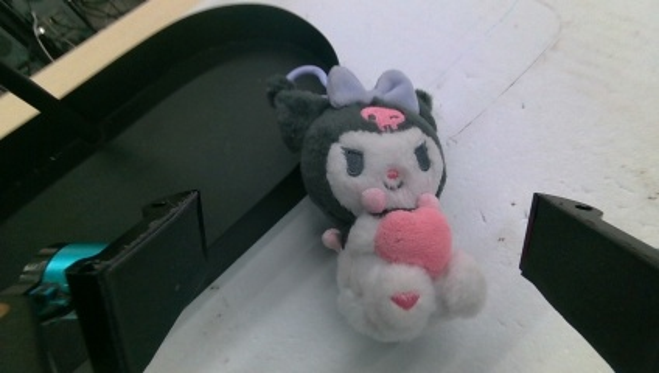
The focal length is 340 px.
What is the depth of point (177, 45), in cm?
23.8
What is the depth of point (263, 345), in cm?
16.0
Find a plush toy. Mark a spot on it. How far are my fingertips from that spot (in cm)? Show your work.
Where the fingertips would meet: pixel (358, 208), depth: about 11.4 cm
Plush toy: pixel (359, 132), depth: about 13.7 cm
Forward = object depth - fingertip depth = 13.7 - 11.4 = 2.3 cm
Right of the fingertips: about 0.3 cm
Down from the fingertips: about -2.9 cm
Straight-line distance = sqrt(forward^2 + right^2 + down^2) = sqrt(2.3^2 + 0.3^2 + (-2.9)^2) = 3.7 cm
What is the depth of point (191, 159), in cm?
21.2
